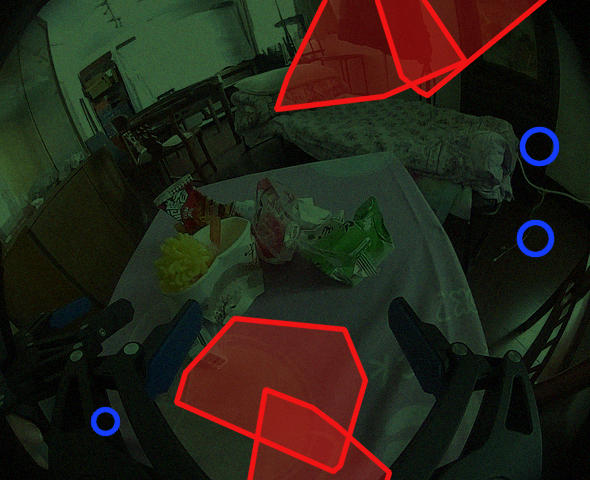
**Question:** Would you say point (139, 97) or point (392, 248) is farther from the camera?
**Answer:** Point (139, 97)

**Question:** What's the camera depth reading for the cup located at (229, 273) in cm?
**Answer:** 18.8 cm

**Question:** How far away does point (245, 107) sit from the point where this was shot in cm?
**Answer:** 127.9 cm

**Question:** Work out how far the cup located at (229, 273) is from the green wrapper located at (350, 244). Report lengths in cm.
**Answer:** 10.5 cm

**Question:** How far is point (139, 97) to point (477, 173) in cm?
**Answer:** 363.8 cm

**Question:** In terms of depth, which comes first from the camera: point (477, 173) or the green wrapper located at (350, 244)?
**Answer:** The green wrapper located at (350, 244)

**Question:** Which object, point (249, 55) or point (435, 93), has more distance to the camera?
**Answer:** Point (249, 55)

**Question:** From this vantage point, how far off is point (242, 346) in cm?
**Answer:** 19.0 cm

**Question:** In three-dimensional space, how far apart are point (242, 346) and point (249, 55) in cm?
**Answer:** 374.3 cm

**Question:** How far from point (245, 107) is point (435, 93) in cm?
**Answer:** 124.8 cm

